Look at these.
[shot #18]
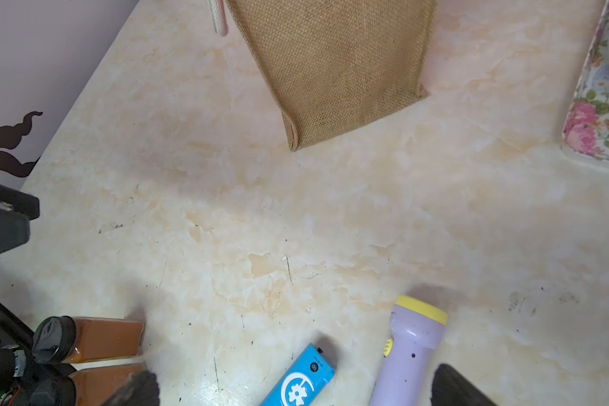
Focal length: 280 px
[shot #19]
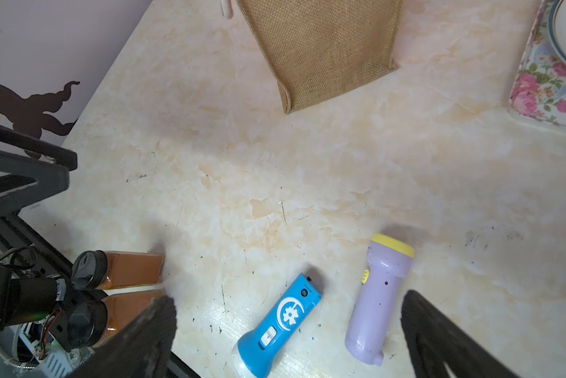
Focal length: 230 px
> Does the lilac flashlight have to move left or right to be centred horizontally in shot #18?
left
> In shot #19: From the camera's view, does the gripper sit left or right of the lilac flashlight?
left
